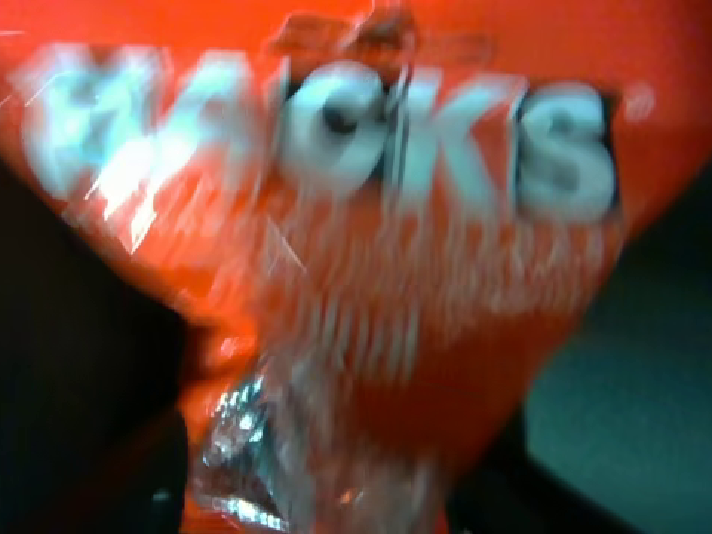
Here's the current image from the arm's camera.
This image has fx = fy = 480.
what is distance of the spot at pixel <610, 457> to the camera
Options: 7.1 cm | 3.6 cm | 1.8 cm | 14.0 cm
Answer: 14.0 cm
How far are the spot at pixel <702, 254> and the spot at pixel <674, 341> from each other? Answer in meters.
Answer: 0.023 m
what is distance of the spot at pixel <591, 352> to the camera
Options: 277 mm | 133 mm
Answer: 133 mm
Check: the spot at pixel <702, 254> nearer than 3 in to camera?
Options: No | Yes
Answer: No
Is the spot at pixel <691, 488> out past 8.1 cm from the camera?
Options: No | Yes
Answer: Yes
